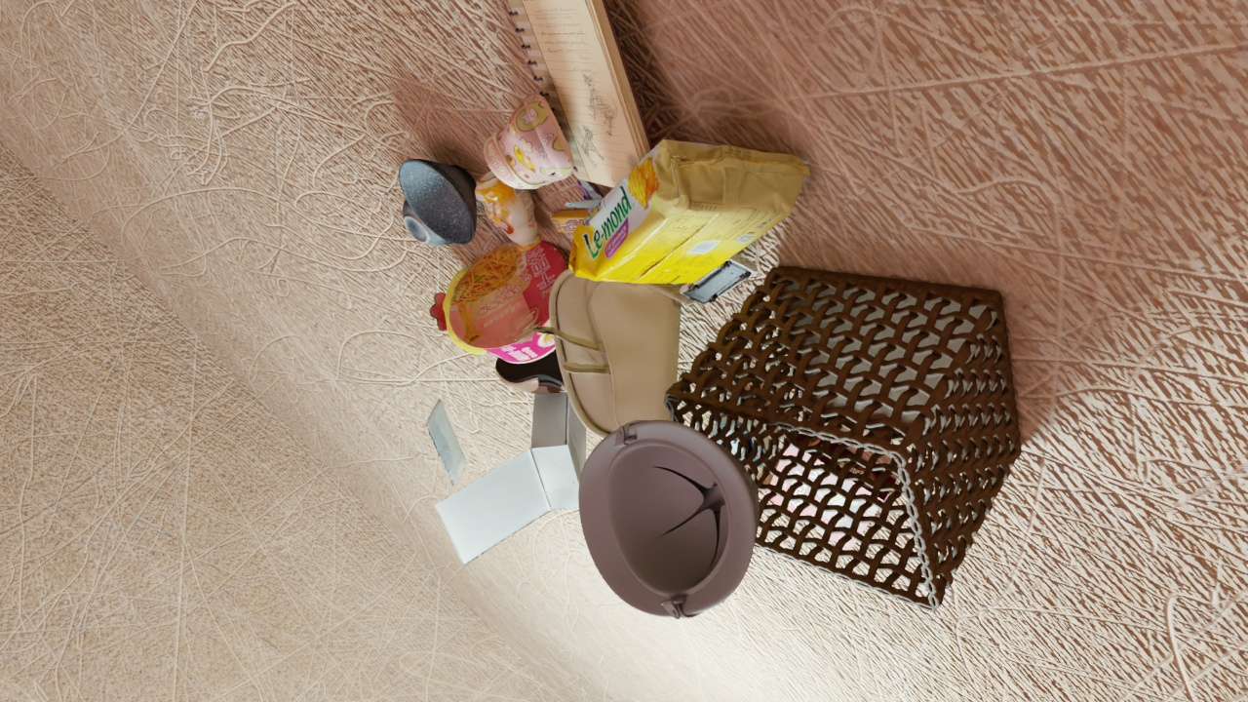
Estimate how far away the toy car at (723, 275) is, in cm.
100.9
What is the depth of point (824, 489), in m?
1.15
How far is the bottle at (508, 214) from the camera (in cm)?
115.6
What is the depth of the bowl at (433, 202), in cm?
122.7
